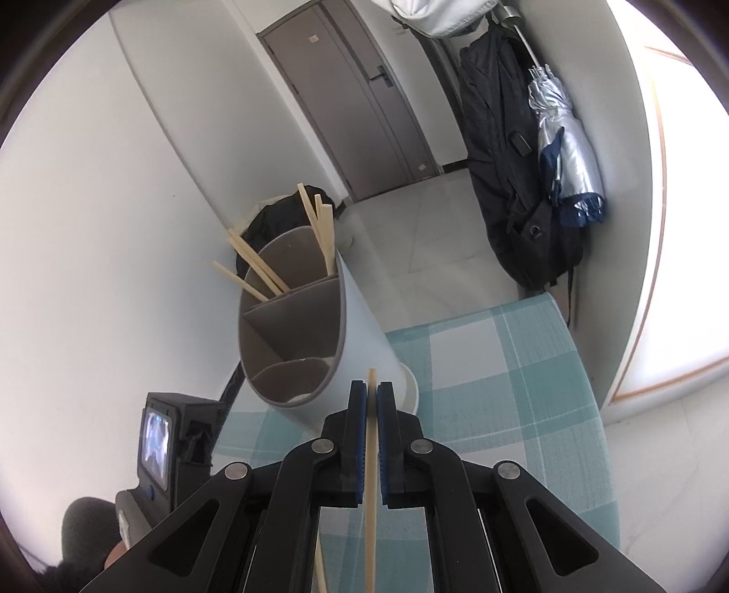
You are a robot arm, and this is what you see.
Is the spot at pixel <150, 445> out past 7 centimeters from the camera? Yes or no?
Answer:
yes
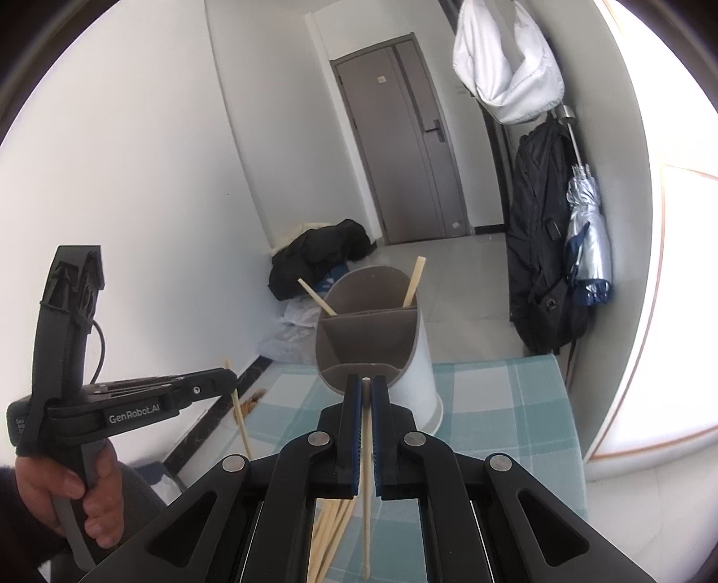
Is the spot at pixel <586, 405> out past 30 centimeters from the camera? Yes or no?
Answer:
yes
